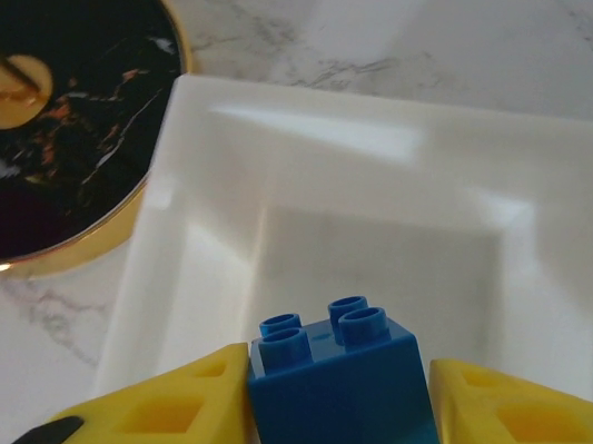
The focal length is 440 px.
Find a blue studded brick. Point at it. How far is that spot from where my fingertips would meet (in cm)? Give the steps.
Where the fingertips would meet: at (349, 376), depth ≈ 9.5 cm
Blue studded brick: at (338, 405), depth ≈ 7.9 cm
Forward = object depth − fingertip depth = 7.9 − 9.5 = -1.6 cm
Right of the fingertips ≈ -0.2 cm
Down from the fingertips ≈ 0.0 cm
Straight-line distance = √(forward² + right² + down²) = √((-1.6)² + (-0.2)² + 0.0²) = 1.6 cm
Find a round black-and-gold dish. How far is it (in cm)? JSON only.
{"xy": [58, 120], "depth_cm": 18.2}
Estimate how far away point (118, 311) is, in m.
0.104
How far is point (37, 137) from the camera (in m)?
0.180
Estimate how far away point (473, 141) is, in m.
0.113
